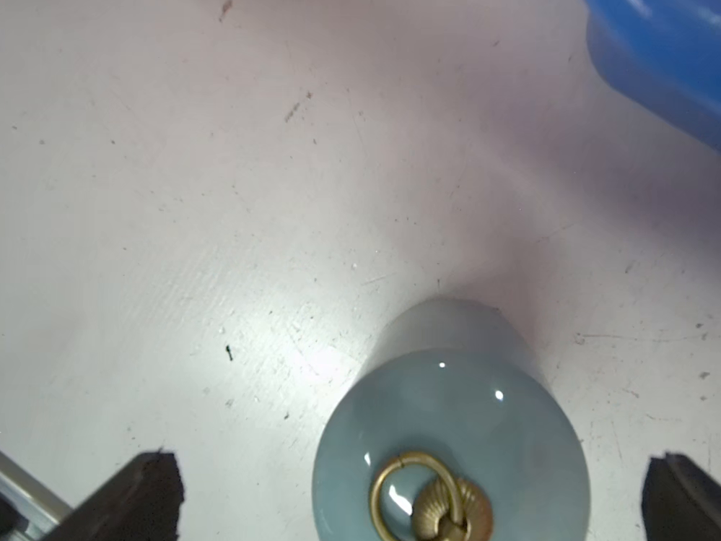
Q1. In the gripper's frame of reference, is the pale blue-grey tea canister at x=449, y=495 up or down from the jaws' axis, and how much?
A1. Move the gripper 0.03 meters down.

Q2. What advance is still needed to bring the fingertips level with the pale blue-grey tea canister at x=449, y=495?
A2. 0.02 meters along the approach axis.

